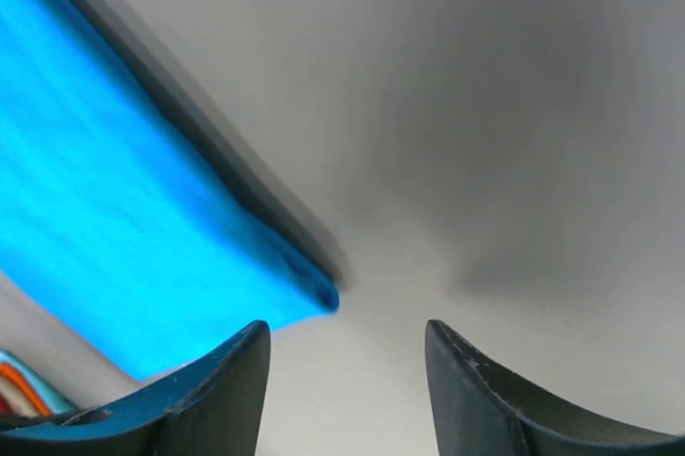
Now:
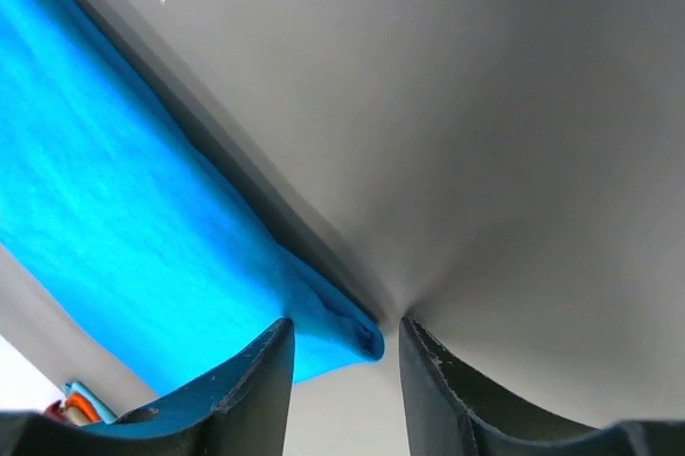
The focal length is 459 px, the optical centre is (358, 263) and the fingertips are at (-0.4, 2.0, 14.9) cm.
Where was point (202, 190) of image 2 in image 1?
[178, 161]
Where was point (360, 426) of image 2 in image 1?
[318, 372]
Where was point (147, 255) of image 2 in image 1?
[116, 220]
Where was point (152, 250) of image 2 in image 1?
[122, 215]
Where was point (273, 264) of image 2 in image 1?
[243, 230]
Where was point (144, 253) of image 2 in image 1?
[112, 218]
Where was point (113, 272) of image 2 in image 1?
[74, 236]
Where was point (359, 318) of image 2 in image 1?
[318, 277]
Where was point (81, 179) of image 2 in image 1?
[51, 147]
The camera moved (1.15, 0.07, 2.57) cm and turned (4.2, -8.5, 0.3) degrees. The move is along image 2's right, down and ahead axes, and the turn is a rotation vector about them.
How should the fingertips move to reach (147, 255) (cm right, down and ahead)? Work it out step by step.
Same point in image 1: (116, 220)
Lens distortion: small
With the camera's turn undone = (116, 220) rotated by (-4.2, 8.5, -0.3) degrees = (198, 256)
Disparity in x = 198 - 147 = 51 px
Pixels from centre = 198 - 358 = -160 px
Depth = (focal length * move right - pixels from centre * move ahead) / disparity = (459 * 1.15 - (-160) * 2.57) / 51 = (527.85 - (-411.2)) / 51 = 939.05 / 51 = 18.4 cm
Right of the camera = (x - centre x) * depth / focal length = (147 - 358) * 18.4 / 459 = -8.5 cm
Down from the camera = (y - centre y) * depth / focal length = (255 - 263) * 18.4 / 459 = -0.3 cm
From the fingertips = (right, down, depth) - fingertips = (-8.5, -0.3, 18.4) - (-0.4, 2.0, 14.9) = (-8.1, -2.3, 3.5) cm
Is that point where the fingertips would close? no
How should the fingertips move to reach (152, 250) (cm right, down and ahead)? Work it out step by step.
Same point in image 1: (122, 215)
Lens distortion: small
With the camera's turn undone = (122, 215) rotated by (-4.2, 8.5, -0.3) degrees = (203, 252)
Disparity in x = 203 - 152 = 51 px
Pixels from centre = 203 - 358 = -155 px
Depth = (focal length * move right - pixels from centre * move ahead) / disparity = (459 * 1.15 - (-155) * 2.57) / 51 = (527.85 - (-398.35)) / 51 = 926.2 / 51 = 18.2 cm
Right of the camera = (x - centre x) * depth / focal length = (152 - 358) * 18.2 / 459 = -8.2 cm
Down from the camera = (y - centre y) * depth / focal length = (250 - 263) * 18.2 / 459 = -0.5 cm
From the fingertips = (right, down, depth) - fingertips = (-8.2, -0.5, 18.2) - (-0.4, 2.0, 14.9) = (-7.8, -2.5, 3.3) cm
Is that point where the fingertips would close? no
